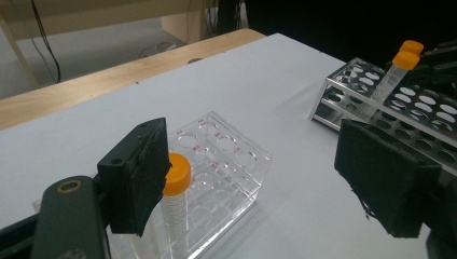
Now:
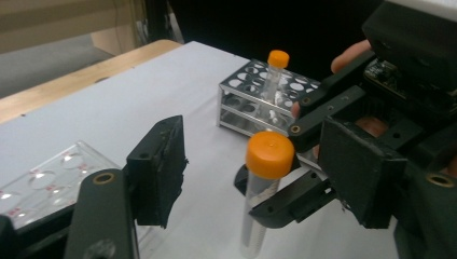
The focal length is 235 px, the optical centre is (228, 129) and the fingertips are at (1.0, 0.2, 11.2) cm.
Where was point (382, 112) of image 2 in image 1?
out of view
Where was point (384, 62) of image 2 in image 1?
out of view
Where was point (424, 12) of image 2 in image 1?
out of view
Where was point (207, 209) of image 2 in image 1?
[306, 196]
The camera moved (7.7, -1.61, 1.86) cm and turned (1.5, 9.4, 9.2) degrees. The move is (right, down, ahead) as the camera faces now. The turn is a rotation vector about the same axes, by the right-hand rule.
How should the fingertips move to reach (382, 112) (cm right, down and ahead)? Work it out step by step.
Same point in image 1: out of view, so can't triangulate
Depth ≈ 13.8 cm
Right of the camera = (x - centre x) * depth / focal length = (382 - 228) * 13.8 / 235 = 9.0 cm
Down from the camera = (y - centre y) * depth / focal length = (112 - 129) * 13.8 / 235 = -1.0 cm
Offset = (right, down, depth) - fingertips = (9.0, -1.0, 13.8) - (1.0, 0.2, 11.2) = (8.0, -1.2, 2.6) cm
Between the fingers? no
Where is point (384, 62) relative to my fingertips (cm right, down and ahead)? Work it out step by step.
Same point in image 1: out of view, so can't triangulate
Depth ≈ 13.7 cm
Right of the camera = (x - centre x) * depth / focal length = (384 - 228) * 13.7 / 235 = 9.1 cm
Down from the camera = (y - centre y) * depth / focal length = (62 - 129) * 13.7 / 235 = -3.9 cm
Offset = (right, down, depth) - fingertips = (9.1, -3.9, 13.7) - (1.0, 0.2, 11.2) = (8.1, -4.1, 2.5) cm
Between the fingers? no
